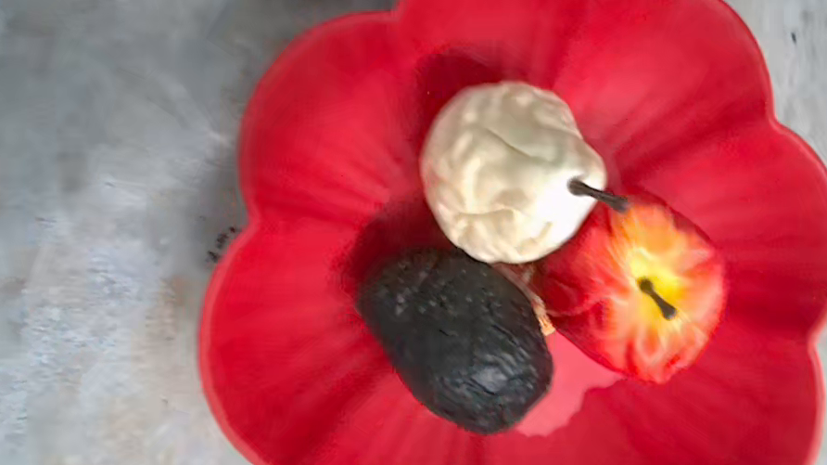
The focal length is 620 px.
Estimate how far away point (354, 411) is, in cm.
24.9
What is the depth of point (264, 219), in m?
0.23
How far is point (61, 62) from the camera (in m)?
0.26
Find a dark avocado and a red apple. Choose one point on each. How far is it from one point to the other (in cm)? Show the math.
Dark avocado: at (450, 318), depth ~ 23.0 cm
Red apple: at (635, 279), depth ~ 22.6 cm
Offset in the image plane ~ 6.9 cm
Depth offset = 23.0 - 22.6 = 0.4 cm
Distance = sqrt(offset in the image plane**2 + depth offset**2) = sqrt(6.9**2 + 0.4**2) = 6.9 cm
